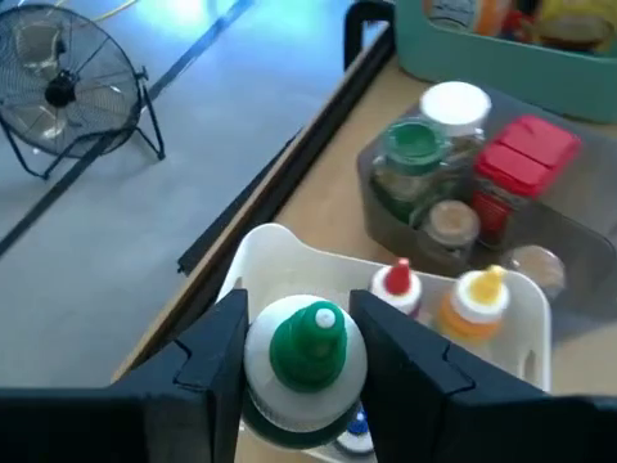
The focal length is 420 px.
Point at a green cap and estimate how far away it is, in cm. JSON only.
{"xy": [307, 347], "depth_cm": 7.6}
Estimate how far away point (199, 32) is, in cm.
212.0
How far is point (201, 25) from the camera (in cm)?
215.5
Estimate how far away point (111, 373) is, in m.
1.205
